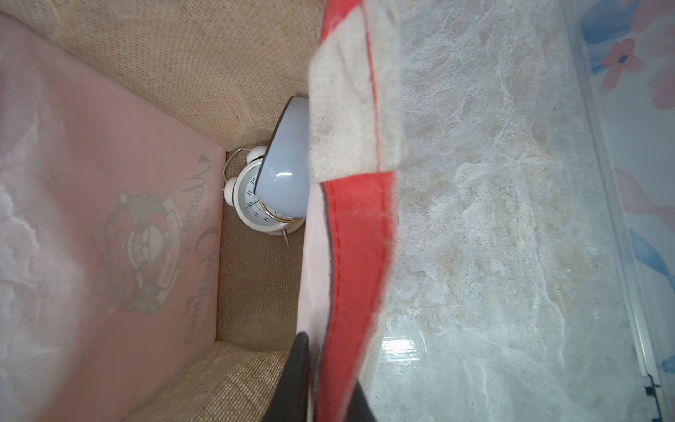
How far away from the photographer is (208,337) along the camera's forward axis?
0.29 metres

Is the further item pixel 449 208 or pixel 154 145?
pixel 449 208

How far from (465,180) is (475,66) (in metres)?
0.14

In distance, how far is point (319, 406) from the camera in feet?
0.22

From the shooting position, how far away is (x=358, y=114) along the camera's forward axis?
61 millimetres

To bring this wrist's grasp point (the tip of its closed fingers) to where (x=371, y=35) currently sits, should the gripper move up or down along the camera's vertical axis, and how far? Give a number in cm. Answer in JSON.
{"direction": "up", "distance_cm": 9.0}

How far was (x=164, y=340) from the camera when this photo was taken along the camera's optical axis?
232mm

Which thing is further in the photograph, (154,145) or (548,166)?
(548,166)

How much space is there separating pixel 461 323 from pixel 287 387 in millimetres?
280

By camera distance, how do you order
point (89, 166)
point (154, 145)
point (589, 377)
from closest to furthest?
point (89, 166), point (154, 145), point (589, 377)

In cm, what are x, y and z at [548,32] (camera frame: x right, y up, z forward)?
(27.5, 20.3, 28.9)

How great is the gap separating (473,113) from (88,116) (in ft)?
1.23

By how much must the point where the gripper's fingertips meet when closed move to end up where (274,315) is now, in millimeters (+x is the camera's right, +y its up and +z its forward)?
(-63, -71, 200)

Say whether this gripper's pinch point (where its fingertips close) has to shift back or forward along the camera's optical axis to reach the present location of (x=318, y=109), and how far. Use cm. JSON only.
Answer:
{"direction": "back", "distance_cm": 2.4}

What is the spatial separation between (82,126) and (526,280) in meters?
0.43

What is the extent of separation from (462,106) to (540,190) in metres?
0.13

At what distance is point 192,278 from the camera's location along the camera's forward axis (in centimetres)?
26.6

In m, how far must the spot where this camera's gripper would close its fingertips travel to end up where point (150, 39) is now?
0.18

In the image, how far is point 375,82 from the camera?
0.06m

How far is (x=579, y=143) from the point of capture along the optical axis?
275 millimetres

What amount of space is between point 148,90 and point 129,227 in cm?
10.5

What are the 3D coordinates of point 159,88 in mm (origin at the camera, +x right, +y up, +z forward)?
(-125, 87, 179)

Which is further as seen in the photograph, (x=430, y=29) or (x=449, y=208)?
(x=430, y=29)

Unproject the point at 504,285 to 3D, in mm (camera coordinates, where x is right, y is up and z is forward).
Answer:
(209, -80, 273)

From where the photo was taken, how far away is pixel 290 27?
123 mm

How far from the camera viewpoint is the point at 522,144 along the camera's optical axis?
282 mm

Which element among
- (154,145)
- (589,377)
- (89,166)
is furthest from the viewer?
(589,377)
